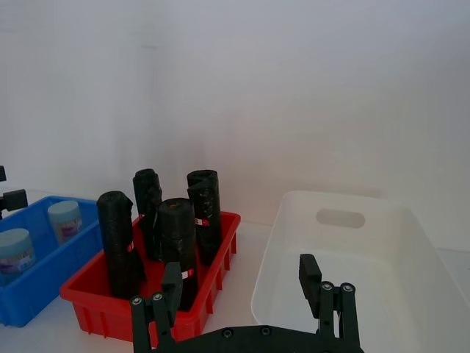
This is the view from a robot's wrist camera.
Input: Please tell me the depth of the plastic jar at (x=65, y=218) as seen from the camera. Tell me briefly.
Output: 50.6 centimeters.
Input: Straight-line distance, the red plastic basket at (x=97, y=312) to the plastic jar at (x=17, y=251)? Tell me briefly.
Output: Straight line: 20.1 centimeters.
